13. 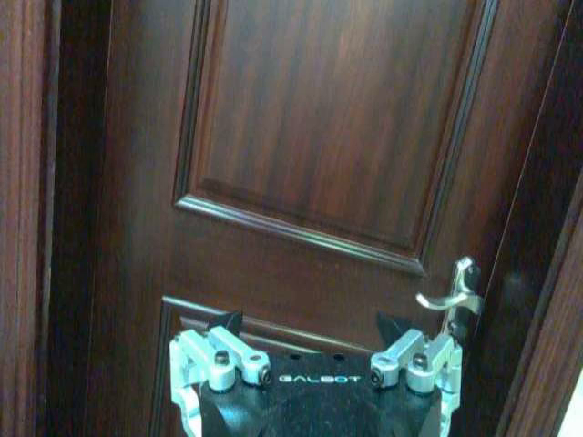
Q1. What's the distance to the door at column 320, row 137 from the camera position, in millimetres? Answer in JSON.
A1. {"answer_mm": 518}

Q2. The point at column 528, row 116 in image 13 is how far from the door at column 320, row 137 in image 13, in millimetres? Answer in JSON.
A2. {"answer_mm": 363}

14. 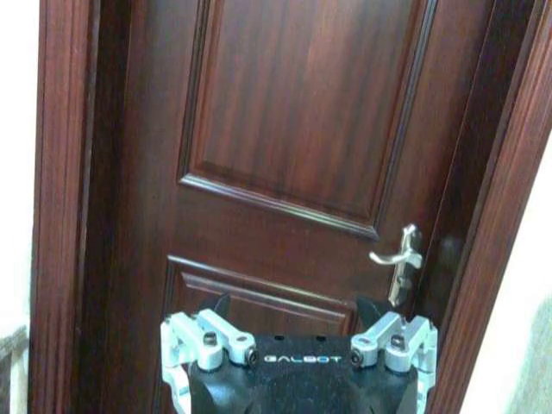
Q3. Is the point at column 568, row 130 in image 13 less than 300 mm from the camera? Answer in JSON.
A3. {"answer": false}

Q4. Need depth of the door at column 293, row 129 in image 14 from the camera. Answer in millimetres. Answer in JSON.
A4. {"answer_mm": 621}

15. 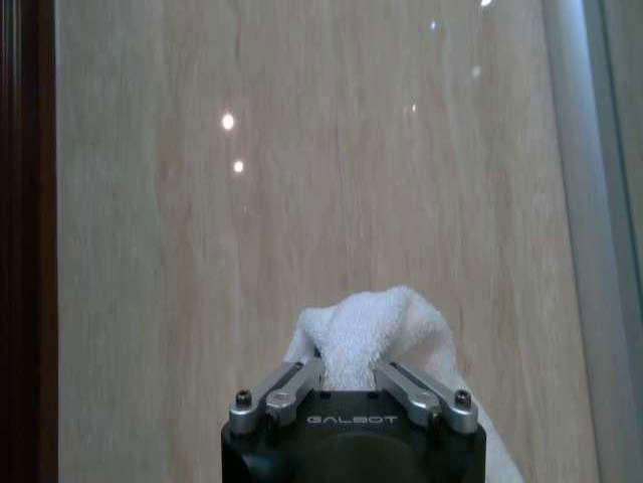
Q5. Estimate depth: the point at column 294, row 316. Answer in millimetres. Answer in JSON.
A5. {"answer_mm": 294}

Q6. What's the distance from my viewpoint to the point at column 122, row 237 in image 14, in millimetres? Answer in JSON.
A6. {"answer_mm": 637}

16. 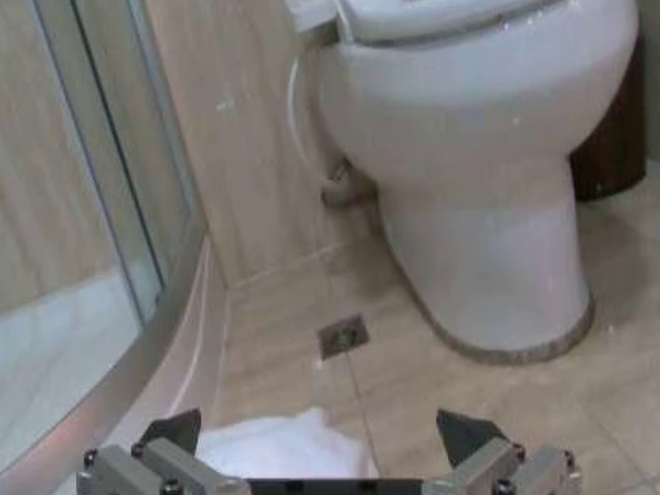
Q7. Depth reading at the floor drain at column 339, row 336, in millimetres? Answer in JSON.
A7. {"answer_mm": 1044}

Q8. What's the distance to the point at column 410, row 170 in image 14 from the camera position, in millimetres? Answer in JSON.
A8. {"answer_mm": 638}

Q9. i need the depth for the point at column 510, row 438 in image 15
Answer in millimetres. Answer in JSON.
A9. {"answer_mm": 301}

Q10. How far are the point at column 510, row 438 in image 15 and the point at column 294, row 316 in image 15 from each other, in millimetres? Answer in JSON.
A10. {"answer_mm": 219}

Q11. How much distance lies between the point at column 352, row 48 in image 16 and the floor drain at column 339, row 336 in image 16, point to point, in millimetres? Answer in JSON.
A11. {"answer_mm": 450}

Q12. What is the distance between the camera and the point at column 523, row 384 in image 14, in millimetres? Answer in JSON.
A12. {"answer_mm": 621}

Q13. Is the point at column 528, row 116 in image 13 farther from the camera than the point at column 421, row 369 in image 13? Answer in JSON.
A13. {"answer": true}

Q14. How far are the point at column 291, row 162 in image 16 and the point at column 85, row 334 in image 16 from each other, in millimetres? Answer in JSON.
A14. {"answer_mm": 592}

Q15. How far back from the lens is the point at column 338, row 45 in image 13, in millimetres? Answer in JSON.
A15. {"answer_mm": 496}

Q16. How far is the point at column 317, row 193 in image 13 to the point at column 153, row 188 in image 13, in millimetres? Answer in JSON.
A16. {"answer_mm": 288}

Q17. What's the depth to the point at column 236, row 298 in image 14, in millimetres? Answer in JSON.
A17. {"answer_mm": 669}

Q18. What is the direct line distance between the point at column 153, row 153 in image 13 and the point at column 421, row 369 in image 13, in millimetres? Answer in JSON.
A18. {"answer_mm": 501}

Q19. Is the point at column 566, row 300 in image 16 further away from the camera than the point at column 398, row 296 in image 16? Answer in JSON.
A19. {"answer": false}

